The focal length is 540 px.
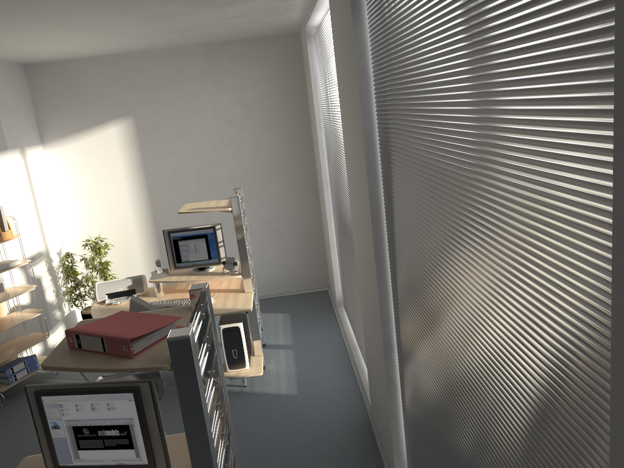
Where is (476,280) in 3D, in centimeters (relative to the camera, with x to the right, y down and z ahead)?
(46, 13, 150)

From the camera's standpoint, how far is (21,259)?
16.6 feet

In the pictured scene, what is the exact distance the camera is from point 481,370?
5.16 ft

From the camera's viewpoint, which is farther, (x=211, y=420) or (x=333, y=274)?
(x=333, y=274)

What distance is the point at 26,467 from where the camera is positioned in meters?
2.28

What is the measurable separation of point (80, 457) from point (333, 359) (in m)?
2.93

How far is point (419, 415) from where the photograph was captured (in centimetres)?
256

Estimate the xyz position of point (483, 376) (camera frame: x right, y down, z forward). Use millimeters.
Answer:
(497, 414, 1565)

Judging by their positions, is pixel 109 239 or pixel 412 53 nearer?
pixel 412 53

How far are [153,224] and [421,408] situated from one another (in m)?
4.58

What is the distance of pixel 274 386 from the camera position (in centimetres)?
447

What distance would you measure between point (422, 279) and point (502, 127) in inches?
40.1

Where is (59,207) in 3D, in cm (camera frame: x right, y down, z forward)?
(-289, -30, 618)

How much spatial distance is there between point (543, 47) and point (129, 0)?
3.13m

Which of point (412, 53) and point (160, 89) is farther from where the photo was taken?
point (160, 89)

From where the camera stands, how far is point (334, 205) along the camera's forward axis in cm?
534

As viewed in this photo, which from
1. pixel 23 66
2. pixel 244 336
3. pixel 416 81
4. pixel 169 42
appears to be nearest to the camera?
pixel 416 81

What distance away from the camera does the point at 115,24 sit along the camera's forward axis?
414cm

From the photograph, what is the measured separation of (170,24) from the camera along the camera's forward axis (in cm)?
443

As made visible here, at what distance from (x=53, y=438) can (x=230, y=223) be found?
4.37 m

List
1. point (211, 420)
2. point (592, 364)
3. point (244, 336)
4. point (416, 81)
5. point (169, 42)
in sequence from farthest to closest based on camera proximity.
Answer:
point (169, 42) > point (244, 336) > point (211, 420) > point (416, 81) > point (592, 364)

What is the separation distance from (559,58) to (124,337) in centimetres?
151

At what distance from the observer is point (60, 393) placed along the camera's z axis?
2033 mm
